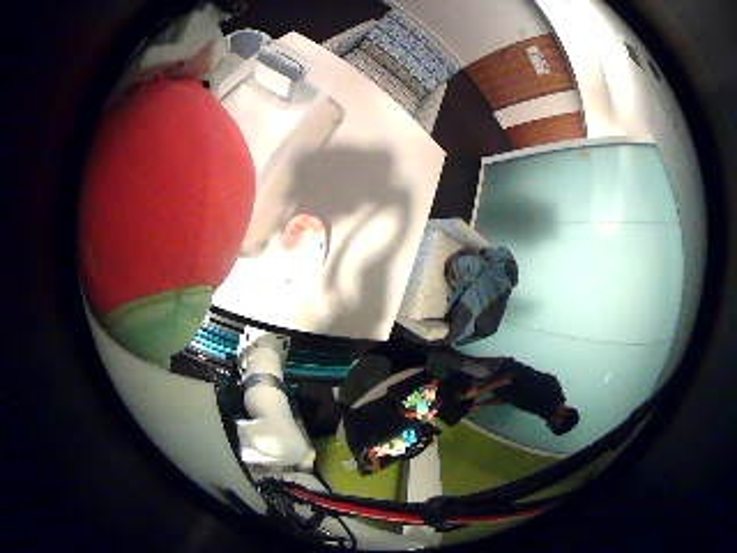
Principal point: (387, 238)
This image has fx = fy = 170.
Taking depth into account, the point at (309,270) and the point at (337,390) are 1.6 m apart.
From the lens, the point at (376,362) is about 1.4 m away.
From the viewpoint of this photo, the point at (489,270) is 1.3 m away.
